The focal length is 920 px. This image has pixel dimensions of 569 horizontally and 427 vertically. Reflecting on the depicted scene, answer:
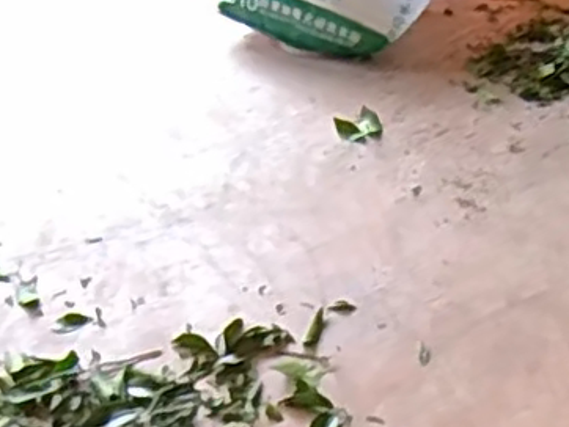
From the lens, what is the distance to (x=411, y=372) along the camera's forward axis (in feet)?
3.46

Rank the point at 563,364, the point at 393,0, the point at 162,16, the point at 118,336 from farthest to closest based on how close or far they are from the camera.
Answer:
the point at 162,16 → the point at 393,0 → the point at 118,336 → the point at 563,364

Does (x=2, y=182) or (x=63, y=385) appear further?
(x=2, y=182)

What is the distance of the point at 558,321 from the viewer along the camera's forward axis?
108.8cm

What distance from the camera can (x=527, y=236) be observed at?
48.67 inches

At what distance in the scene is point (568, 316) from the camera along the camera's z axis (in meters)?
1.10

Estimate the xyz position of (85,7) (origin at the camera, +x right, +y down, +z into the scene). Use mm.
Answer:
(-420, -438, 1956)

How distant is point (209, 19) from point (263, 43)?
170mm

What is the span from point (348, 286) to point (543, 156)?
0.42 m

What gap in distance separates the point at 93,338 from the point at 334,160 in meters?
0.48

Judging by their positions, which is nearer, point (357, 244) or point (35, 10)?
point (357, 244)

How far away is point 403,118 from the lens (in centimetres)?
151.4

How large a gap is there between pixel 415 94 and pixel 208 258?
0.52 meters

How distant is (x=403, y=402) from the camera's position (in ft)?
3.35

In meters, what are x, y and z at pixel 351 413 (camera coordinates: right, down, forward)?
(0.073, 0.218, 1.012)

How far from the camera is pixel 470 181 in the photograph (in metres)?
1.35

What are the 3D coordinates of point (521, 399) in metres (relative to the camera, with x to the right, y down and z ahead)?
(0.260, 0.205, 1.005)

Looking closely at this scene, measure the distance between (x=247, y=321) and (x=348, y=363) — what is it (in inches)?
5.73

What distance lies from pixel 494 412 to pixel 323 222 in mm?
413

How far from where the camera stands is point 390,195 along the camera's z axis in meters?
1.35

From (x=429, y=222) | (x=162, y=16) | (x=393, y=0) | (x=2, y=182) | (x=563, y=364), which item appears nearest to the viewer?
(x=563, y=364)

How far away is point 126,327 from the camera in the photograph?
3.788 ft

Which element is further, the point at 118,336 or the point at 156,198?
the point at 156,198
